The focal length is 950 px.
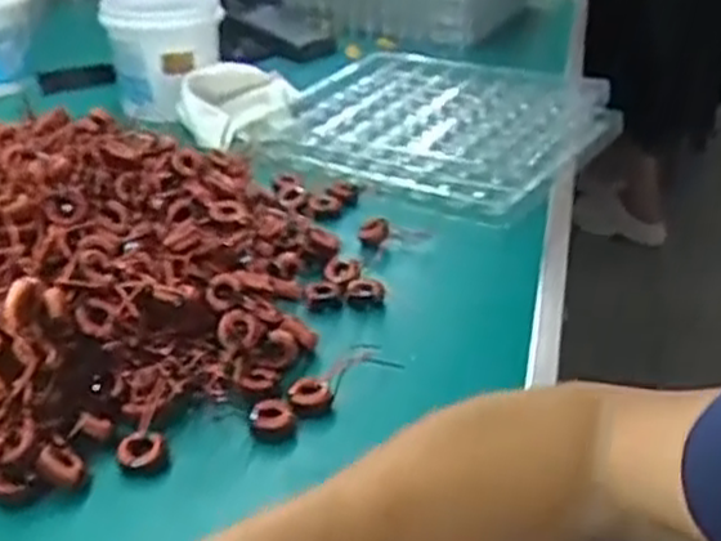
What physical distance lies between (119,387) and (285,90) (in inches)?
21.44

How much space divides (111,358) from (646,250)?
83.40 inches

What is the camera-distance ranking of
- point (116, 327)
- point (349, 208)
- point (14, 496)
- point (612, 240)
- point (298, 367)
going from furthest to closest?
point (612, 240), point (349, 208), point (298, 367), point (116, 327), point (14, 496)

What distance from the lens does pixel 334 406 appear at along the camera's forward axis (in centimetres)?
57.6

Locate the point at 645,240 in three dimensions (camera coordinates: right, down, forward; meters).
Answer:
(0.745, -0.079, 2.463)

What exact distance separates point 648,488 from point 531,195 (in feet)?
1.599

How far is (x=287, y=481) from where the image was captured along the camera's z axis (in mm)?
534

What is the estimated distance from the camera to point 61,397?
1.821ft

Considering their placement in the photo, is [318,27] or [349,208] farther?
[318,27]

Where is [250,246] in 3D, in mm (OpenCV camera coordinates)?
(-77, -17, 674)

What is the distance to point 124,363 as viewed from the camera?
1.885 ft

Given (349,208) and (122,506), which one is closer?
(122,506)

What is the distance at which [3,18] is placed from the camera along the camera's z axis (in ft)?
3.419

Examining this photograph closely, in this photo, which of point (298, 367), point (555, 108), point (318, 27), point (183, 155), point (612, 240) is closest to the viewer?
point (298, 367)

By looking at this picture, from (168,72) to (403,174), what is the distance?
30.2 centimetres

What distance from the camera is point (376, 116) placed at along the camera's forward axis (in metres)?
0.985

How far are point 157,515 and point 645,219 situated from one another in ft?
7.005

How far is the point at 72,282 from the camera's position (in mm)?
565

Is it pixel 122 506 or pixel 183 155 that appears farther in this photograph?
pixel 183 155

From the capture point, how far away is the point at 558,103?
100.9cm

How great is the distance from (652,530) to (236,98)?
76.8 cm

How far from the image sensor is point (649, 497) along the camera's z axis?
1.255 ft

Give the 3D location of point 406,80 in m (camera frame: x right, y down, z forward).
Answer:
(0.052, -0.214, 1.073)
